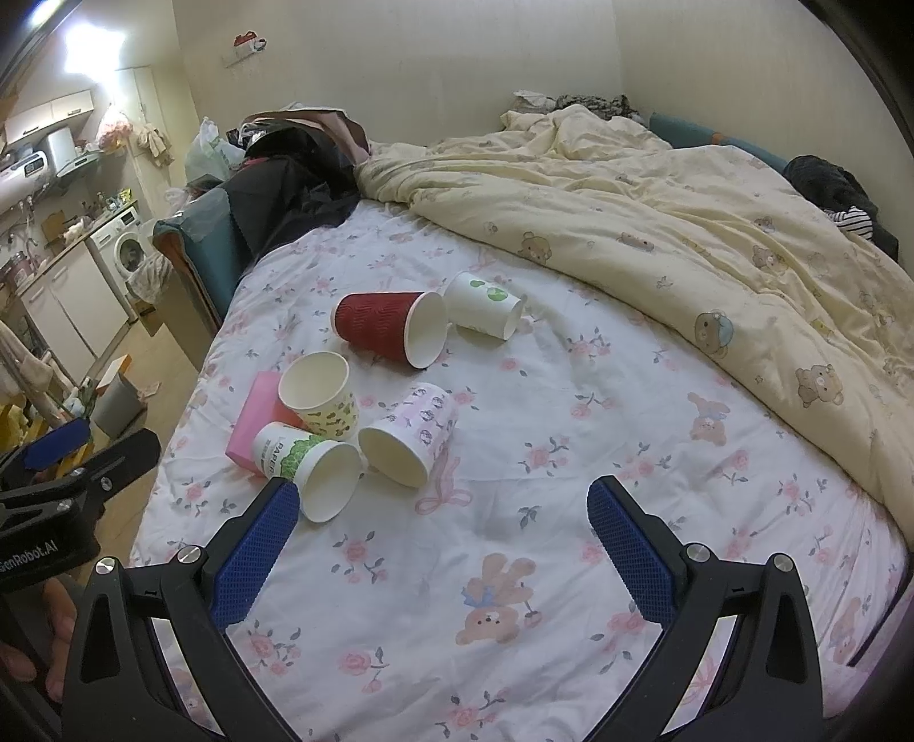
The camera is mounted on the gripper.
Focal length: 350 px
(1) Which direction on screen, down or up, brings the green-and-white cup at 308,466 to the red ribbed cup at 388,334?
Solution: Up.
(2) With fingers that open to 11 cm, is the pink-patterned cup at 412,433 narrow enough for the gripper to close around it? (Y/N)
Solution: Y.
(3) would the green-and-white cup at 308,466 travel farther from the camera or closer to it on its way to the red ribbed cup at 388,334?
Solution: Farther.
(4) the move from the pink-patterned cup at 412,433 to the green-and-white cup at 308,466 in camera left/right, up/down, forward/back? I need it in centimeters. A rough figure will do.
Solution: Left by 8 cm, down by 2 cm and back by 2 cm.
